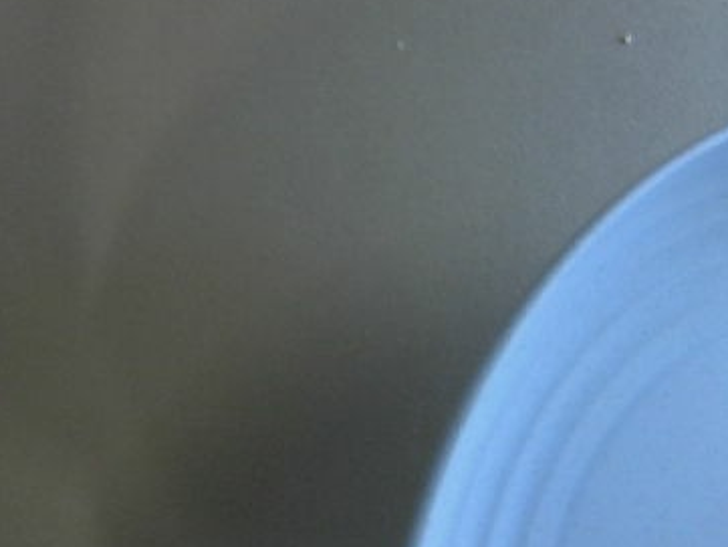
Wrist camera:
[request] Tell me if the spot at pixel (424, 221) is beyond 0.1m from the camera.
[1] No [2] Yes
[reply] [2] Yes
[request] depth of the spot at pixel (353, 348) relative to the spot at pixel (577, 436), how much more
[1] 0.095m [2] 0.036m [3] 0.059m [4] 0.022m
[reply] [2] 0.036m
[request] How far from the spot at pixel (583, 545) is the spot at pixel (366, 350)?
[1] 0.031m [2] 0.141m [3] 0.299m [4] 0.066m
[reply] [4] 0.066m
